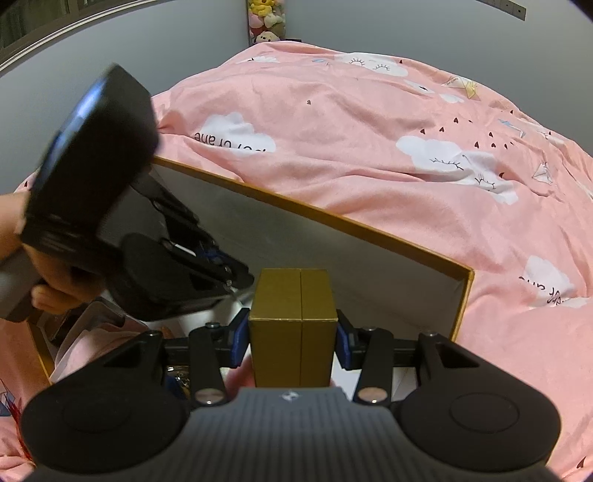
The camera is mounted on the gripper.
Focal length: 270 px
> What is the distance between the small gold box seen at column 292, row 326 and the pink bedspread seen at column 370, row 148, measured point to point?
roughly 13.2 inches
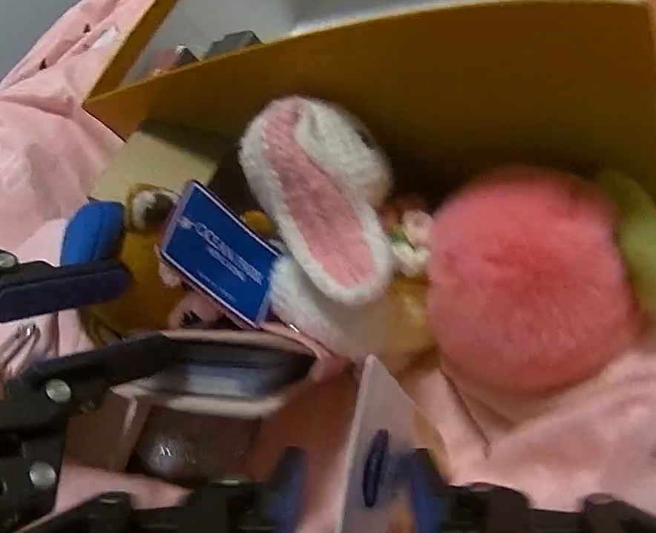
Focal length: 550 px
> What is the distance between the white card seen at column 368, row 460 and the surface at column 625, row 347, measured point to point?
roughly 4.4 inches
